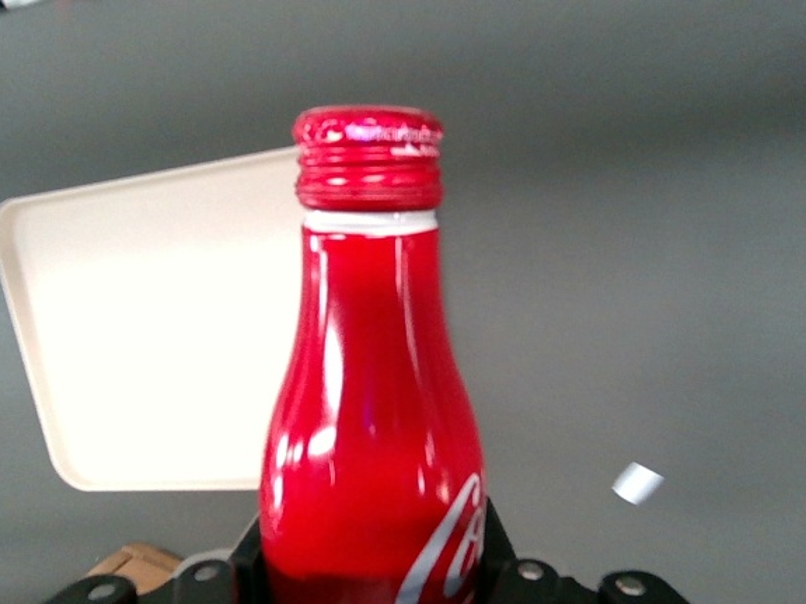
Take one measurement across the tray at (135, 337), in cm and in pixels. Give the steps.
Real size ≈ 26.5 cm
Edge pixels: (139, 176), (198, 489)
Size in the image = sqrt((198 - 139)^2 + (489 - 176)^2) = 319 px
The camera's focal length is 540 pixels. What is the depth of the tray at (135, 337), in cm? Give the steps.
Depth = focal length * real size / size in the image = 540 * 26.5 / 319 = 44.9 cm
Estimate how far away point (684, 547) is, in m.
0.390
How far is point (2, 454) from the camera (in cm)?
50.9
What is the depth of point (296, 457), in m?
0.103
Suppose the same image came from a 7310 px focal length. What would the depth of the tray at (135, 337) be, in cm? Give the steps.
Depth = focal length * real size / size in the image = 7310 * 26.5 / 319 = 607.3 cm
